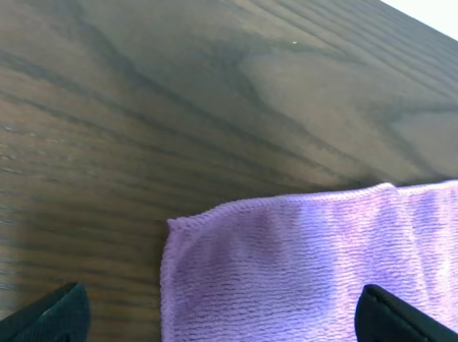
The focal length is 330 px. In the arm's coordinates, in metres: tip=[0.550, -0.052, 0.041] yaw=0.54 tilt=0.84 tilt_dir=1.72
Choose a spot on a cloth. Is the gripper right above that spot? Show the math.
Cloth: pixel (272, 259)
Spot straight below the gripper: (172, 296)
Gap right in the picture ≈ 0.049 m
Gap up in the picture ≈ 0.017 m
Picture right, in the arm's axes = (cos(yaw), sin(yaw)) = (cos(0.54), sin(0.54)) = (0.858, 0.514)
Picture up, in the arm's axes = (-sin(yaw), cos(yaw)) = (-0.514, 0.858)
Move = gap right · picture right + gap up · picture up = 0.049 · (0.858, 0.514) + 0.017 · (-0.514, 0.858) = (0.033, 0.040) m
Target = tip + move = (0.550, -0.052) + (0.033, 0.040) = (0.583, -0.012) m
Length of the move = √(0.033² + 0.040²) = 0.052 m
Lined up (within 0.02 m)? 0.052 ≥ 0.02, so no
